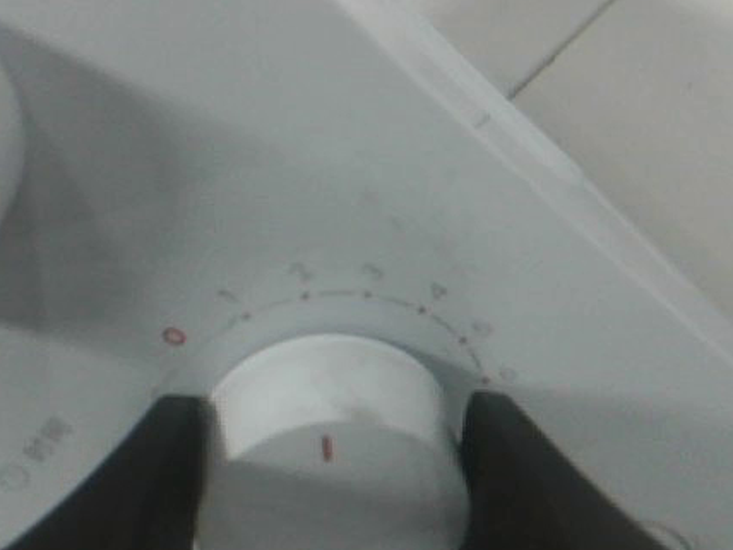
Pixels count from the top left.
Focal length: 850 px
Operator: Which lies at a shorter distance from the camera: the point at (96,40) or the point at (601,420)?
(A) the point at (601,420) (B) the point at (96,40)
Robot: B
Operator: The point at (216,256) or the point at (117,509): which one is nearer the camera?
(A) the point at (216,256) (B) the point at (117,509)
Robot: B
Operator: Quick one: depth of the point at (399,239)?
(A) 8 inches (B) 4 inches
Robot: B
Operator: I'd like the distance from the camera to the point at (57,350).
(A) 4 inches (B) 6 inches
Robot: A
Operator: How far into the scene is the point at (194,314), counting from the camera?
(A) 2 inches (B) 4 inches (C) 3 inches
Robot: B
